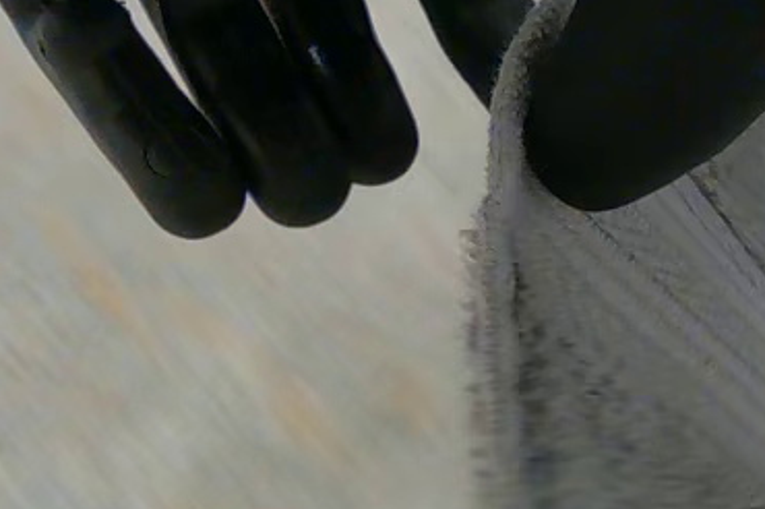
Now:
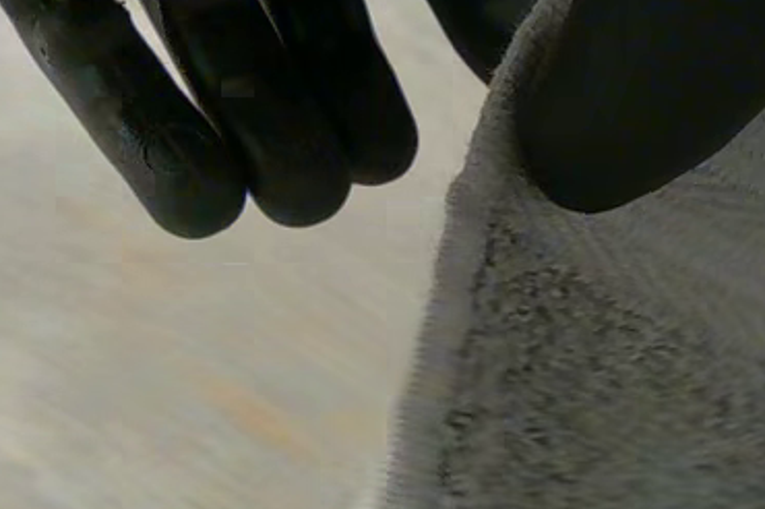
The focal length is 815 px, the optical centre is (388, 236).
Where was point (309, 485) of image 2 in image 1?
[129, 365]
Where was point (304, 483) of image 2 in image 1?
[125, 362]
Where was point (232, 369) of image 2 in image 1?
[88, 237]
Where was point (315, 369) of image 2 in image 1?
[168, 257]
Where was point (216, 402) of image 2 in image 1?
[63, 264]
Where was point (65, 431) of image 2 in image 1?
out of view
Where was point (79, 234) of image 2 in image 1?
out of view
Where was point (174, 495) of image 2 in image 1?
out of view
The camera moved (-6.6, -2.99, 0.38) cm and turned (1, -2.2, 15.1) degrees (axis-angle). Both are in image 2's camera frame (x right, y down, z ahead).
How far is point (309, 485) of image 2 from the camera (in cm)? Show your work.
Match in image 1: (129, 365)
Lens distortion: small
With the camera's turn undone = (129, 365) rotated by (-1, 2.2, -15.1) degrees = (206, 437)
Shift in x = 206 - 309 = -103 px
Pixels from centre = 206 - 388 = -182 px
Depth = (focal length * move right - pixels from centre * move ahead) / shift = (815 * (-6.6) - (-182) * 0.38) / (-103) = (-5379 - (-69.16)) / (-103) = -5309.84 / (-103) = 51.6 cm
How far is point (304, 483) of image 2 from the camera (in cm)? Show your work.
Match in image 1: (125, 362)
Lens distortion: small
With the camera's turn undone = (125, 362) rotated by (-1, 2.2, -15.1) degrees = (201, 435)
Shift in x = 201 - 304 = -103 px
Pixels from centre = 201 - 388 = -187 px
Depth = (focal length * move right - pixels from centre * move ahead) / shift = (815 * (-6.6) - (-187) * 0.38) / (-103) = (-5379 - (-71.06)) / (-103) = -5307.94 / (-103) = 51.5 cm
